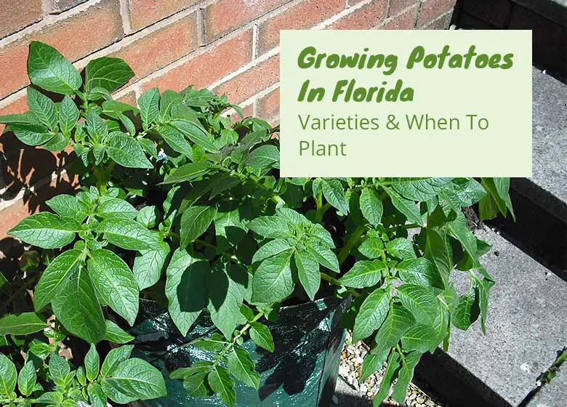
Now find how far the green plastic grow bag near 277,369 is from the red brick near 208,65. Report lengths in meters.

0.54

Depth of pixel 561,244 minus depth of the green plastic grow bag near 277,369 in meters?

0.57

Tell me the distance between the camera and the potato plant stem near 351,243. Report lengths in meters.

1.45

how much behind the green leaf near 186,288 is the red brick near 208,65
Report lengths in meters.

0.35

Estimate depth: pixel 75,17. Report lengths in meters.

1.44

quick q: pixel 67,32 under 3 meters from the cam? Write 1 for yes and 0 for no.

1

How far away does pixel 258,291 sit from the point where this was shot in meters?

1.24

